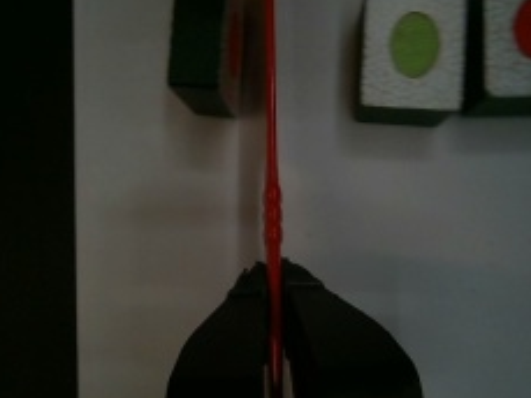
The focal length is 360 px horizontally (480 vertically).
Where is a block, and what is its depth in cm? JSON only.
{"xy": [411, 61], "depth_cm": 12.7}
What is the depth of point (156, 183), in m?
0.17
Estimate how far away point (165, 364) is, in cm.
17.2
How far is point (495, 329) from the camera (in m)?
0.15
